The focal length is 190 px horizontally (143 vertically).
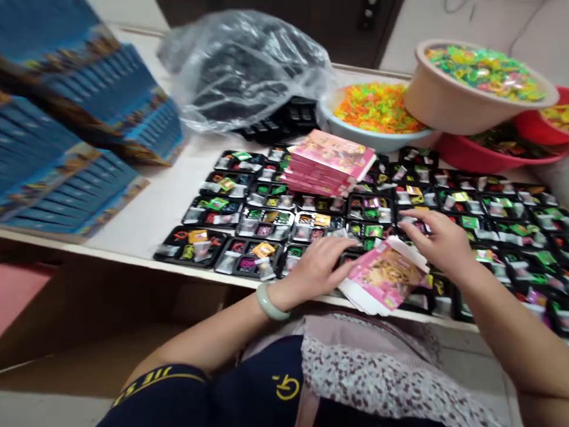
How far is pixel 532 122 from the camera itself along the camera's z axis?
35.5 cm

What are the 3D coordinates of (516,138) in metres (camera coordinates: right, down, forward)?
(0.622, -0.268, 0.395)

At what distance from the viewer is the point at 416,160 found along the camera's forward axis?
493 mm

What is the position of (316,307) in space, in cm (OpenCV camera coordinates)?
(6.4, 23.4, 35.3)

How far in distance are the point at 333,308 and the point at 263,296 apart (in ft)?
0.552

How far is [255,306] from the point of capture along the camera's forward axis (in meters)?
0.287

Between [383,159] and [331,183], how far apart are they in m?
0.275

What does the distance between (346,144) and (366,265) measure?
312 mm

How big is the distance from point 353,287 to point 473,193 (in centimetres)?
47.0

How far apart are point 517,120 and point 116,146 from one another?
3.224 feet

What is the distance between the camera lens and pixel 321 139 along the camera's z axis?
1.143 ft

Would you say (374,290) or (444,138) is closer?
(374,290)

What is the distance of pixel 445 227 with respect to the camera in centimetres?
21.9

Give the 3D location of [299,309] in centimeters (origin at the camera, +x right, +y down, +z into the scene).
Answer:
(3.3, 23.4, 35.3)

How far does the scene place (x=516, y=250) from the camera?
0.352 metres

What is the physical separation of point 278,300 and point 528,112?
2.538 feet

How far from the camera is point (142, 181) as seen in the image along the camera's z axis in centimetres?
51.6

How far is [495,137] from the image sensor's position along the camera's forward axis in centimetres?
41.9

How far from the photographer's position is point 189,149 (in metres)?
0.583

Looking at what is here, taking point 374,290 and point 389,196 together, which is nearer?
point 374,290

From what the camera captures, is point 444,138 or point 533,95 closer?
point 533,95
